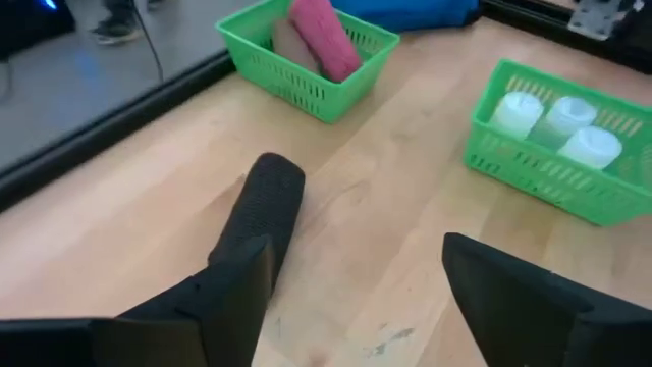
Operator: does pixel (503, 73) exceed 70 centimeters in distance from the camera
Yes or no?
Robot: no
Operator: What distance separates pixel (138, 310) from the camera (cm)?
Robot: 6.0 centimeters
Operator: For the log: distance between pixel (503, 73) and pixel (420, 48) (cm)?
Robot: 14.1 centimeters
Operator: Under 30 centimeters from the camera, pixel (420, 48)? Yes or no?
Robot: no
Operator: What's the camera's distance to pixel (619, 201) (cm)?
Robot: 24.5 centimeters
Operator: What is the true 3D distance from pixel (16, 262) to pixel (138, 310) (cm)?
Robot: 24.8 centimeters
